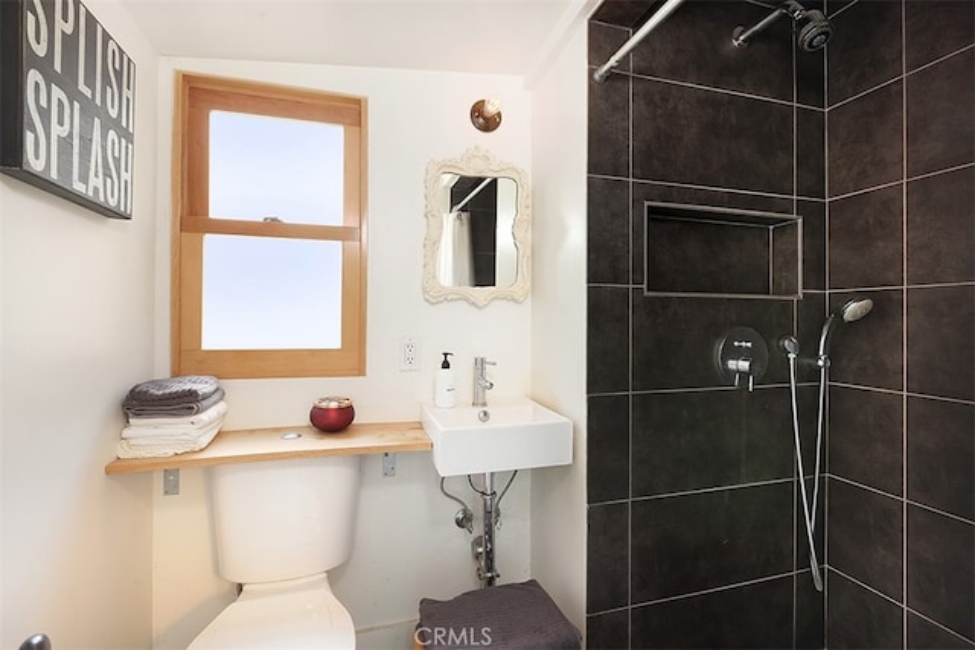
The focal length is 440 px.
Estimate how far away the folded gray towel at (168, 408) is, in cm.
130.4
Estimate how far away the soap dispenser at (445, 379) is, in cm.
167.6
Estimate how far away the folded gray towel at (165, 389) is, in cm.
131.2
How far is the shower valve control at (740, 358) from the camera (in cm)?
152.4
